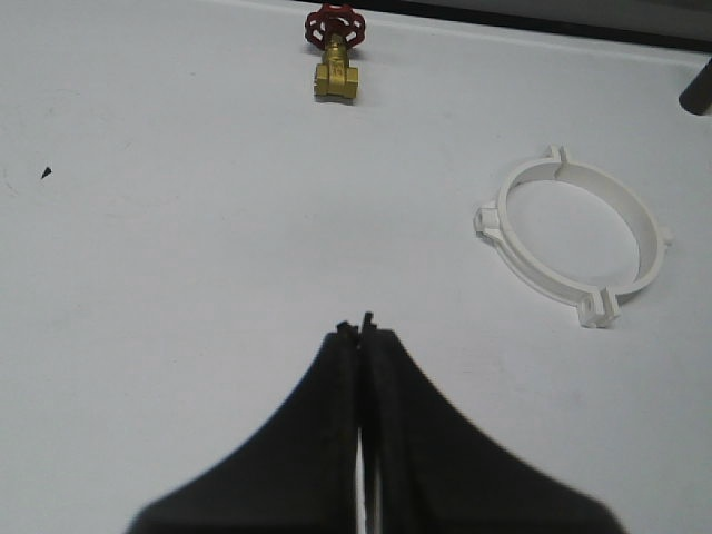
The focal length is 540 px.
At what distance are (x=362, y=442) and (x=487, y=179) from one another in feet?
1.147

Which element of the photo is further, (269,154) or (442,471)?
(269,154)

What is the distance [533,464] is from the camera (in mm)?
316

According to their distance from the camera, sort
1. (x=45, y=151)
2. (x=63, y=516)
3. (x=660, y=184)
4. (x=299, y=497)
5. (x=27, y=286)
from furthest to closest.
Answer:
1. (x=660, y=184)
2. (x=45, y=151)
3. (x=27, y=286)
4. (x=63, y=516)
5. (x=299, y=497)

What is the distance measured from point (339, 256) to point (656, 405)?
226 millimetres

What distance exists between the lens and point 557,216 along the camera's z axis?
43.0 centimetres

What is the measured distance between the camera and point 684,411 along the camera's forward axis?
1.158 ft

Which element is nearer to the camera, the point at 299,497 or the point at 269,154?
the point at 299,497

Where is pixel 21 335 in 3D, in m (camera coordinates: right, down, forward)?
(-0.189, 0.052, 0.310)

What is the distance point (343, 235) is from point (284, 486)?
0.322m

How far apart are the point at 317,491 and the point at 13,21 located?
51.3 centimetres

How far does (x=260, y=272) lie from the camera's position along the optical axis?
358 mm

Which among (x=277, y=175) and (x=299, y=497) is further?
(x=277, y=175)

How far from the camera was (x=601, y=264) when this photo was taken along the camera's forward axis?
0.410 meters

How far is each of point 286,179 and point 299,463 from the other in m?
0.344

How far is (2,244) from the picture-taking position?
13.30 inches

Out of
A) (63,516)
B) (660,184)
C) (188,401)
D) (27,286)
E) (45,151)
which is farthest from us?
(660,184)

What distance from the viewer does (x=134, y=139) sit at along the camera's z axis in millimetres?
400

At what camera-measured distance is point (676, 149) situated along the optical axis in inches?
19.63

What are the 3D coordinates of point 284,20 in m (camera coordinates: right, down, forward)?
(-0.067, -0.204, 0.505)

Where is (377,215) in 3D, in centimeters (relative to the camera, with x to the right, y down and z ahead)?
(1.5, -2.0, 39.9)

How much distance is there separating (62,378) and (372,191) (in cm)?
23.3

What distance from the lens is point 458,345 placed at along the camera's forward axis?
352 mm
